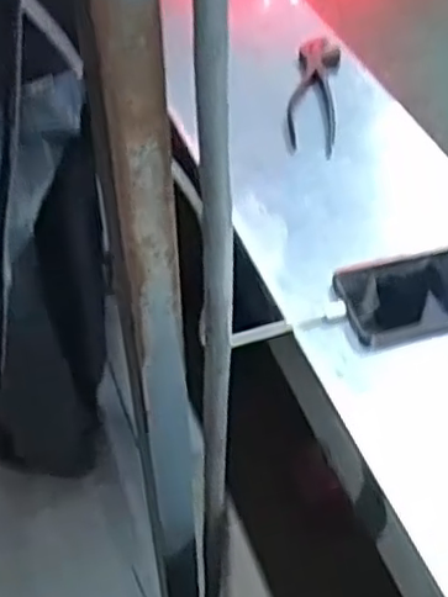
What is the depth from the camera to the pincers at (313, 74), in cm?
86.1
